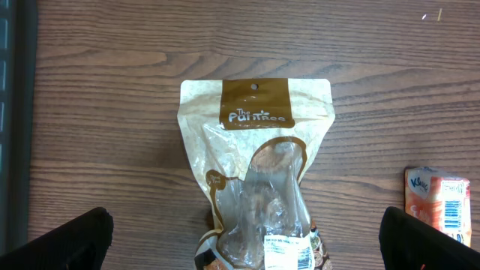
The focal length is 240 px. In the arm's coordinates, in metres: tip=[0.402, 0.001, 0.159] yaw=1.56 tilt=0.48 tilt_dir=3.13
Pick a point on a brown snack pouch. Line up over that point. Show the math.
Brown snack pouch: pixel (256, 122)
Going straight down, the gripper lands at: (239, 174)
Error right in the picture: about 0.015 m
Error up in the picture: about 0.048 m
Picture right, in the arm's axes = (cos(yaw), sin(yaw)) = (cos(1.56), sin(1.56)) = (0.011, 1.000)
Picture up, in the arm's axes = (-sin(yaw), cos(yaw)) = (-1.000, 0.011)
Move = error right * picture right + error up * picture up = 0.015 * (0.011, 1.000) + 0.048 * (-1.000, 0.011) = (-0.048, 0.016) m
Goal = tip + move = (0.402, 0.001) + (-0.048, 0.016) = (0.354, 0.017) m
Length of the move = sqrt((-0.048)^2 + 0.016^2) = 0.051 m
Already lined up (within 0.02 m)? 0.051 >= 0.02, so no
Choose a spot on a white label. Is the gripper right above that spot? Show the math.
White label: pixel (289, 252)
Going straight down, the gripper lands at: (239, 174)
Error right in the picture: about 0.048 m
Error up in the picture: about -0.073 m
Picture right, in the arm's axes = (cos(yaw), sin(yaw)) = (cos(1.56), sin(1.56)) = (0.011, 1.000)
Picture up, in the arm's axes = (-sin(yaw), cos(yaw)) = (-1.000, 0.011)
Move = error right * picture right + error up * picture up = 0.048 * (0.011, 1.000) + (-0.073) * (-1.000, 0.011) = (0.074, 0.047) m
Goal = tip + move = (0.402, 0.001) + (0.074, 0.047) = (0.476, 0.048) m
Length of the move = sqrt(0.074^2 + 0.047^2) = 0.088 m
Lined up (within 0.02 m)? 0.088 >= 0.02, so no
